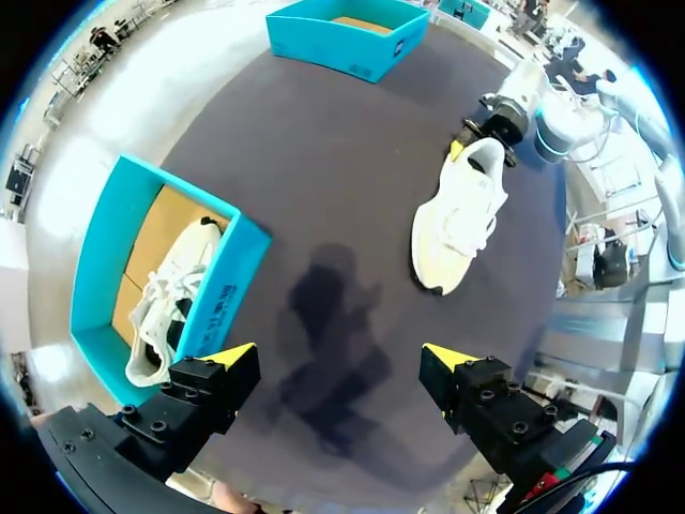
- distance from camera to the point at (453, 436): 33.6 cm
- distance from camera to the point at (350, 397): 33.4 cm
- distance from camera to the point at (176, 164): 34.7 cm
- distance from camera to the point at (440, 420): 33.9 cm
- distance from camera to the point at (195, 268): 25.8 cm
